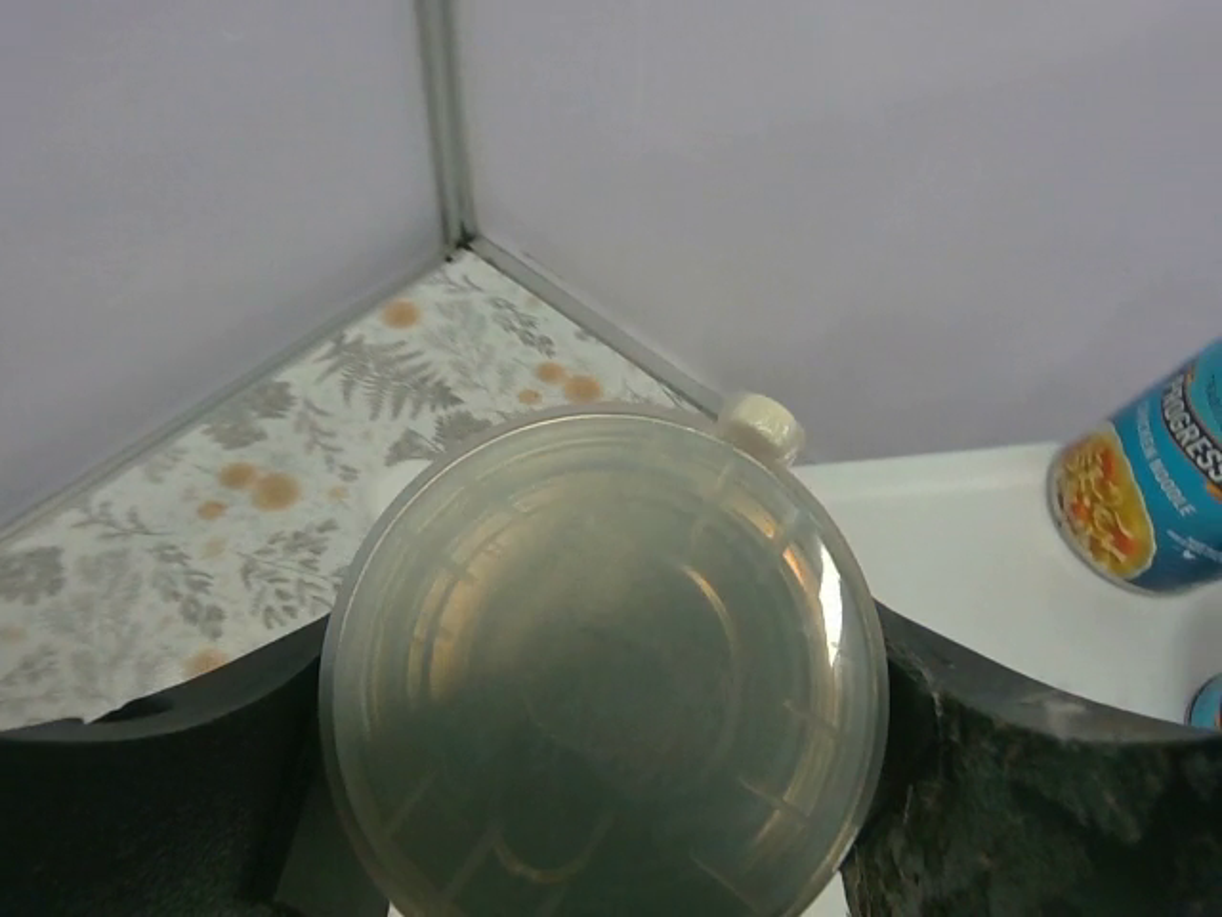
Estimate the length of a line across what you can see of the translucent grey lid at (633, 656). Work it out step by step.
Real size ≈ 6.4 cm
Edges: (325, 656), (883, 656)
Apparent size = 883 − 325 = 558 px
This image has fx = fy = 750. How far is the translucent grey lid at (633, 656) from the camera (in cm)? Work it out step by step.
Distance from the camera = focal length × real size ÷ apparent size = 750 × 6.4 ÷ 558 = 8.6 cm
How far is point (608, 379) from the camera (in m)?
0.774
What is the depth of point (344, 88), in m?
0.668
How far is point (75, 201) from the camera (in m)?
0.547
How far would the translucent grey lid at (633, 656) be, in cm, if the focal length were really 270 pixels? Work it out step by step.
Distance from the camera = focal length × real size ÷ apparent size = 270 × 6.4 ÷ 558 = 3.1 cm
